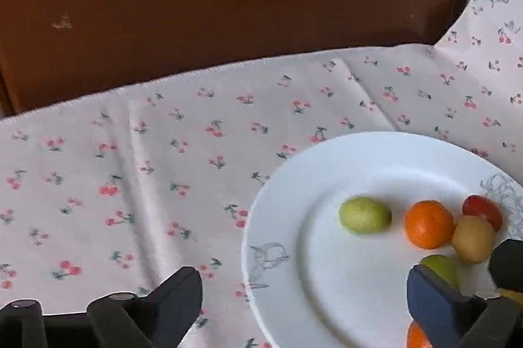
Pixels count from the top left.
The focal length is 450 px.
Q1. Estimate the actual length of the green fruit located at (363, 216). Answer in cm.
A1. 3.2

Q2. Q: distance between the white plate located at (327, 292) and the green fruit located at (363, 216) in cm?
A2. 5.1

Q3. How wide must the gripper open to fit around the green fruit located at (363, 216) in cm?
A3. 2.2

